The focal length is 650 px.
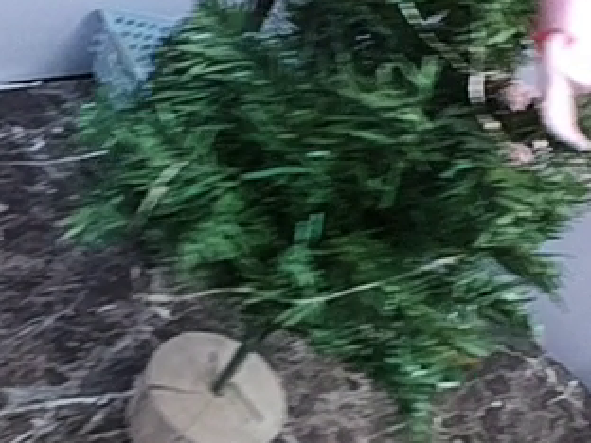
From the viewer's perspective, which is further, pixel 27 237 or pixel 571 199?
pixel 27 237

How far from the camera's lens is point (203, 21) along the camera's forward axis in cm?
25.4

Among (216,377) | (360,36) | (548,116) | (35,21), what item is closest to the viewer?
(548,116)

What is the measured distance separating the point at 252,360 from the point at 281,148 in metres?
0.241

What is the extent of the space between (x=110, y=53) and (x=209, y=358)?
1.296 feet

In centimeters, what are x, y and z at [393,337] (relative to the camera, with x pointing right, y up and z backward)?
(3.6, -4.3, -23.6)

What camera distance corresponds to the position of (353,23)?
0.222 metres

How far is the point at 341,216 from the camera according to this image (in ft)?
0.744

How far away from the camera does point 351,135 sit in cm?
21.2

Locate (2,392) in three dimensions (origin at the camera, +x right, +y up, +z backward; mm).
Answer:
(-187, -108, -377)

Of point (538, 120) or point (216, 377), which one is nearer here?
point (538, 120)

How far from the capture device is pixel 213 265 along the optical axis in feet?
0.766

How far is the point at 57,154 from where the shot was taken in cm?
59.1

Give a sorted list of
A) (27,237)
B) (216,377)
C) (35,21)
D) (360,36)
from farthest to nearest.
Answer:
(35,21) > (27,237) > (216,377) > (360,36)

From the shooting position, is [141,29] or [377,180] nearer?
[377,180]

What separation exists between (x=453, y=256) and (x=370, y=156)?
46 mm

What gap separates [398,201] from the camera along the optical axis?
22.6cm

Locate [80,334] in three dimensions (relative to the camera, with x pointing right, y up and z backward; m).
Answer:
(-0.154, -0.080, -0.444)

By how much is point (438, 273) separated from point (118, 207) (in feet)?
0.424

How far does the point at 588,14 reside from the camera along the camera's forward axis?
19.7cm

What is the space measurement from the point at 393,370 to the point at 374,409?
0.989ft

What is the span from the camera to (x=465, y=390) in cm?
59.8

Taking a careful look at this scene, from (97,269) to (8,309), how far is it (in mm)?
88
